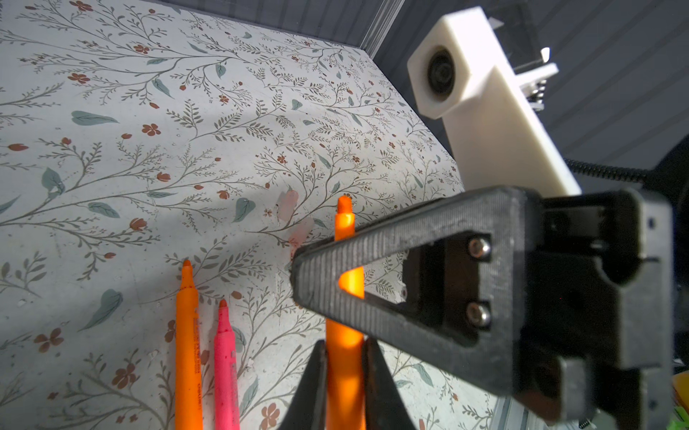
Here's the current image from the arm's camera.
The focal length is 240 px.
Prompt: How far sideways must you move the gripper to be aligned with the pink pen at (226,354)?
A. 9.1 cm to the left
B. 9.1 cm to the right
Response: A

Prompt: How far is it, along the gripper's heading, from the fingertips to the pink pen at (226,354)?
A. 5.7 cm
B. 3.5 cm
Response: A

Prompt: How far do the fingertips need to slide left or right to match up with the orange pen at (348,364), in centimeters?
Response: 0.1 cm to the right.

